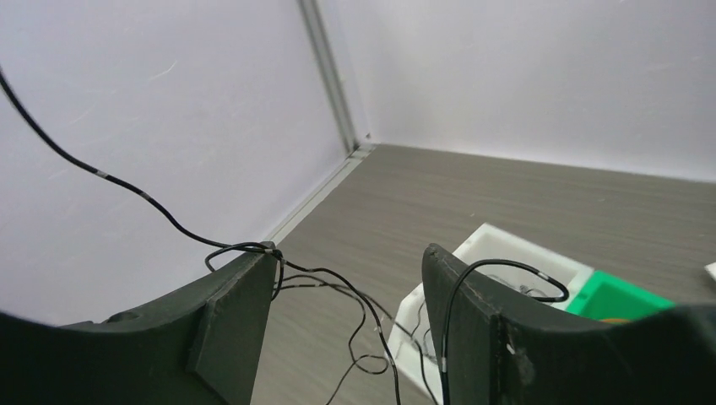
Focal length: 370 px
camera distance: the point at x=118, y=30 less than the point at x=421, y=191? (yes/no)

yes

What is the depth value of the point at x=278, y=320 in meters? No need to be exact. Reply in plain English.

Estimated at 0.49 metres.

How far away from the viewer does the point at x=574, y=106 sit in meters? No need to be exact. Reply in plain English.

Around 0.54 metres.

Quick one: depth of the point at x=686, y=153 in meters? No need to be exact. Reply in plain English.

0.49 metres or so.

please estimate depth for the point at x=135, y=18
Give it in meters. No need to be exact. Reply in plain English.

The point at x=135, y=18 sits about 0.47 metres away.

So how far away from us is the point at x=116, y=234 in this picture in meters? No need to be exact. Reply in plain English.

Close to 0.51 metres.

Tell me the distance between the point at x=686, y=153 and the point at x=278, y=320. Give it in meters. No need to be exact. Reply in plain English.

approx 0.60 metres

